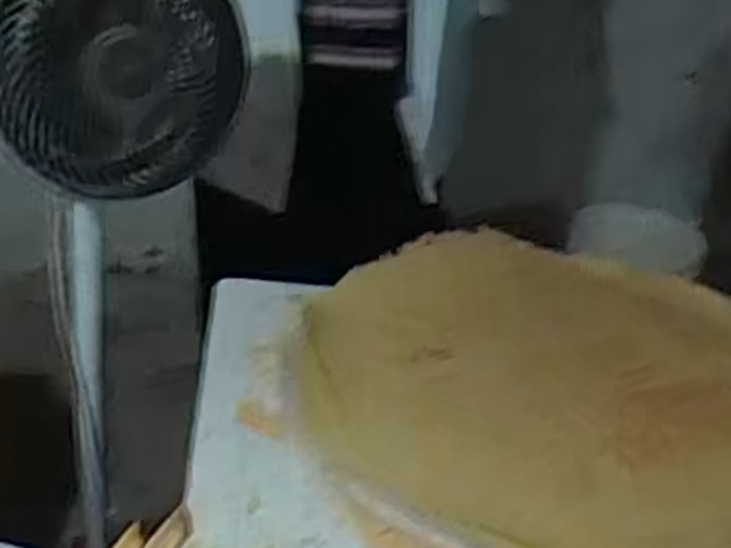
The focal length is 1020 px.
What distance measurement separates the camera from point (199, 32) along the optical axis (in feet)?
3.783

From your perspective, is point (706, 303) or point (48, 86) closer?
point (48, 86)

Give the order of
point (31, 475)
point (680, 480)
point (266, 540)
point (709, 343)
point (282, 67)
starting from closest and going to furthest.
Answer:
point (266, 540), point (680, 480), point (709, 343), point (282, 67), point (31, 475)

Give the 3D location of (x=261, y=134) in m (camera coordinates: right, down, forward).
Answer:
(-0.144, -0.193, 1.410)

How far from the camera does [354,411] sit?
1.056 meters

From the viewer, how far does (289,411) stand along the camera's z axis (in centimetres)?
107.2

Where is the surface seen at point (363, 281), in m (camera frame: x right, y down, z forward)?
(-0.002, 0.009, 1.255)

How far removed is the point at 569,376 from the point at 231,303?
407mm

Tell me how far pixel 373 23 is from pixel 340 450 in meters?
0.727

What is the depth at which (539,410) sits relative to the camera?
42.26 inches

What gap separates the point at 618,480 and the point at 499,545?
0.532 feet

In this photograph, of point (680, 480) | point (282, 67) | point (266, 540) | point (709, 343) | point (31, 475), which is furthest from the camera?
point (31, 475)

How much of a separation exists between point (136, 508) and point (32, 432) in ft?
0.911

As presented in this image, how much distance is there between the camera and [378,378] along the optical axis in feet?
3.568

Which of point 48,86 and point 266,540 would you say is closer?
point 266,540

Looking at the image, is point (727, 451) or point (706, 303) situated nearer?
point (727, 451)

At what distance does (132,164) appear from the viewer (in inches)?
42.37

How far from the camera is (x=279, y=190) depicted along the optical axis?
60.39 inches

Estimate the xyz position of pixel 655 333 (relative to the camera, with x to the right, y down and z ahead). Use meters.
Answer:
(0.342, 0.071, 1.206)

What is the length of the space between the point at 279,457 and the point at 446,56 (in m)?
0.809

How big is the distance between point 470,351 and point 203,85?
45.4 centimetres

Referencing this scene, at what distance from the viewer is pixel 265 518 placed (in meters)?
0.918

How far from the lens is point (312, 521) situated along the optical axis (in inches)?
36.54
